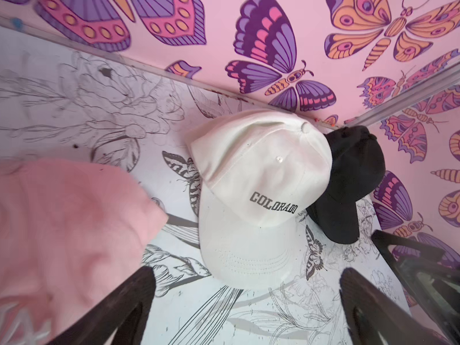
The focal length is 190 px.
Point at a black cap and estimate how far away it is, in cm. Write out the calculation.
Location: (358, 169)
Edge pixels: (332, 240), (362, 126)
Size in the image = √((362 - 332)² + (240 - 126)²) = 118 px
Actual size ≈ 21.8 cm
Depth = focal length × actual size / size in the image = 190 × 21.8 / 118 = 35.1 cm
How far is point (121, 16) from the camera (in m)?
0.240
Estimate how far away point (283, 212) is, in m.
0.274
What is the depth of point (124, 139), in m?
0.236
